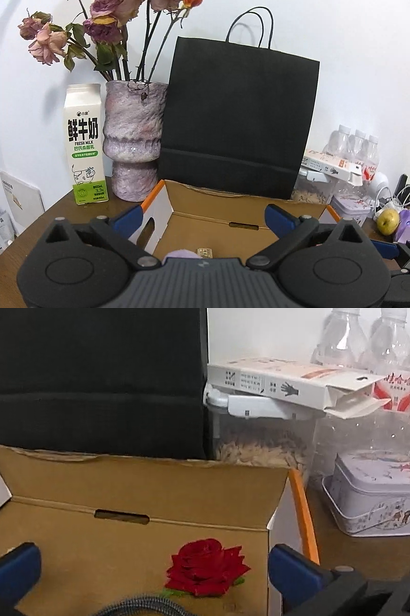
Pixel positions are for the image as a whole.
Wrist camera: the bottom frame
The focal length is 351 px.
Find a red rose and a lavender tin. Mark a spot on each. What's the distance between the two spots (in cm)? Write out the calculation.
Red rose: at (206, 572), depth ≈ 24.9 cm
Lavender tin: at (380, 501), depth ≈ 28.7 cm
Gap in the image plane ≈ 18.5 cm
Depth gap = 28.7 - 24.9 = 3.8 cm
Straight-line distance = √(gap in the image plane² + depth gap²) = √(18.5² + 3.8²) = 18.9 cm
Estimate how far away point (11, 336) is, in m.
0.325
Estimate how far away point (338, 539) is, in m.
0.307
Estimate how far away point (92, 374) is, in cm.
32.2
